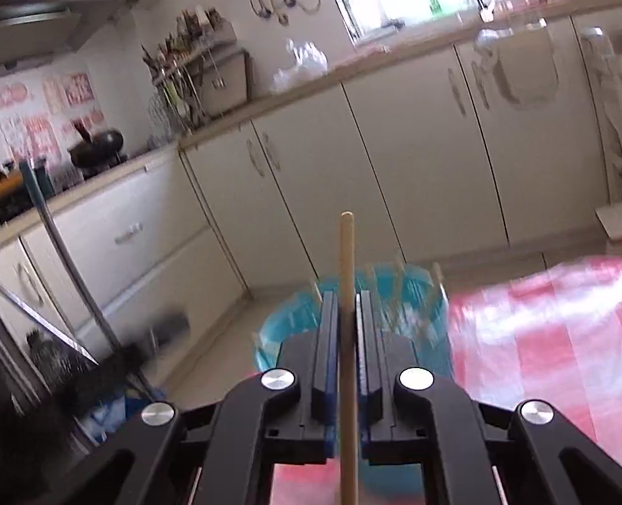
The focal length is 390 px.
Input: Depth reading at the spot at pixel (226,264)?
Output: I'd estimate 5.4 feet.
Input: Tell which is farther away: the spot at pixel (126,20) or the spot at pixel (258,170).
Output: That would be the spot at pixel (126,20).
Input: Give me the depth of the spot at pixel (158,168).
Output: The depth is 4.5 feet.
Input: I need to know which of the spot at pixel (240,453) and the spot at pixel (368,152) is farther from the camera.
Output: The spot at pixel (368,152), it's more distant.
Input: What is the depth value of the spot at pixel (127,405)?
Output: 2.2 feet.
